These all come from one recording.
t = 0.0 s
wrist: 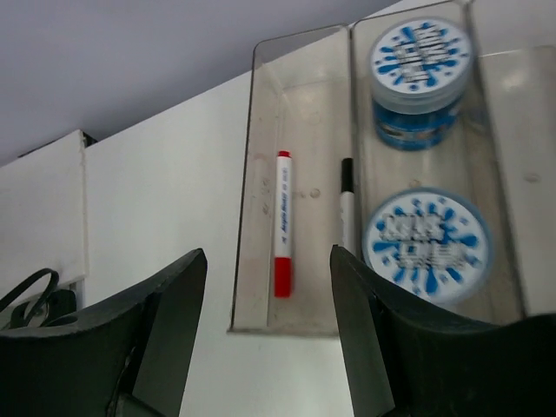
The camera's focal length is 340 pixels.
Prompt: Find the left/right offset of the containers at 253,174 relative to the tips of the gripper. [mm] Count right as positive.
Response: -14

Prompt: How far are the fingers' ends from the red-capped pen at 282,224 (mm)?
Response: 134

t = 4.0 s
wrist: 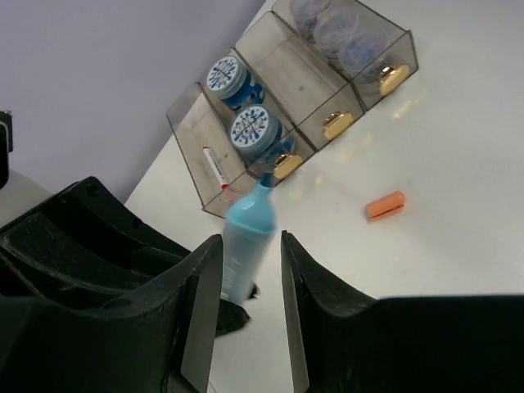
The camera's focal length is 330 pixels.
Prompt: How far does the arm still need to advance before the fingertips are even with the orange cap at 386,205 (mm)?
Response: 133

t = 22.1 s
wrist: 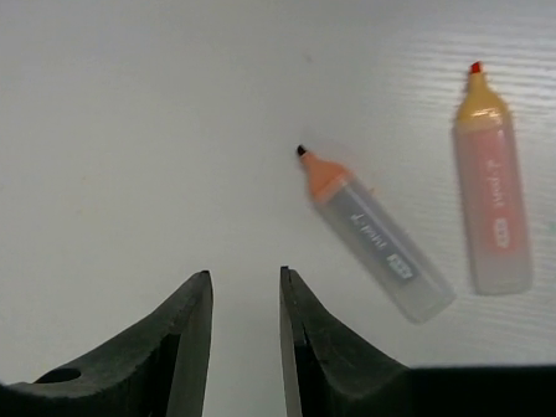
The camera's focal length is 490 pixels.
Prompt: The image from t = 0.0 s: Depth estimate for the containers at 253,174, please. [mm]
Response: 257

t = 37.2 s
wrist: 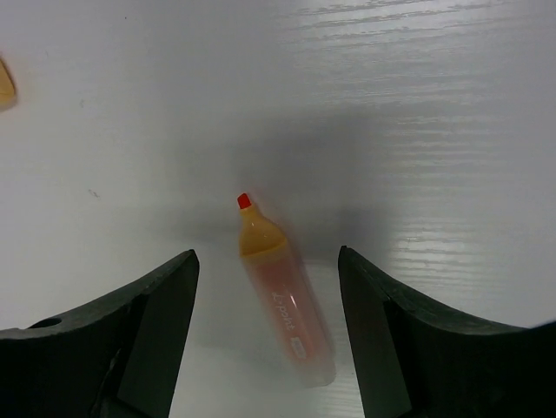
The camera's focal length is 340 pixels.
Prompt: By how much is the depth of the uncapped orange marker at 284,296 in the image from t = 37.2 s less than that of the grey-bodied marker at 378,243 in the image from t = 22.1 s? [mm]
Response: 70

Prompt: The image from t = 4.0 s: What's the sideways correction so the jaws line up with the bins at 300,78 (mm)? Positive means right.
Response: 62

